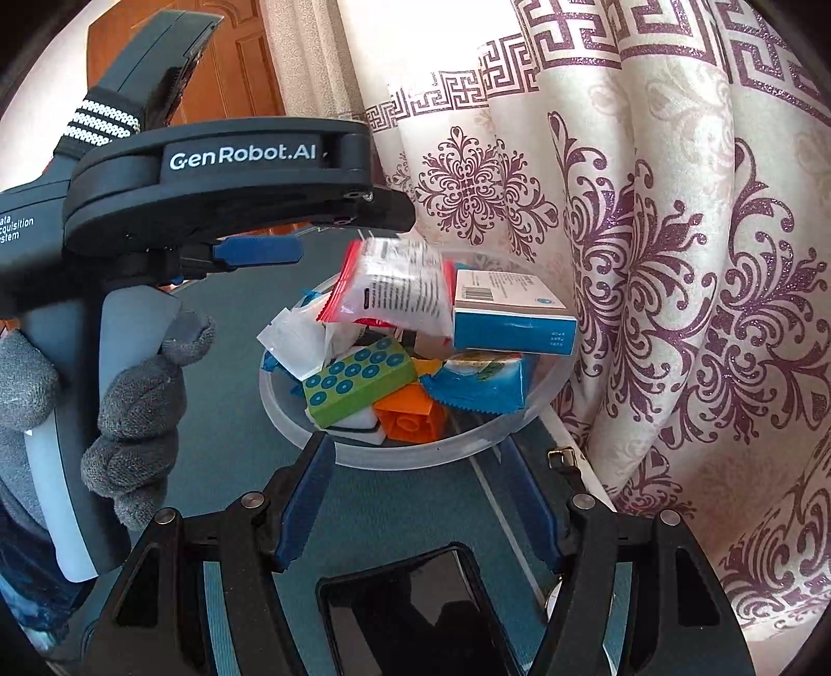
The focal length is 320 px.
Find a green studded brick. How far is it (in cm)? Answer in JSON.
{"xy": [359, 380], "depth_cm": 16.3}
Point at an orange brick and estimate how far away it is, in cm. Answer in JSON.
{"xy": [411, 421], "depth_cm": 16.9}
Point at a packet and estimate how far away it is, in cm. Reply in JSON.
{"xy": [400, 286], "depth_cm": 15.2}
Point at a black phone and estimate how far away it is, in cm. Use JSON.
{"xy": [416, 614], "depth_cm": 10.3}
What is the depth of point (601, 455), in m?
0.15
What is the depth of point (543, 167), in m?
0.19
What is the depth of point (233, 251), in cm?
14.8
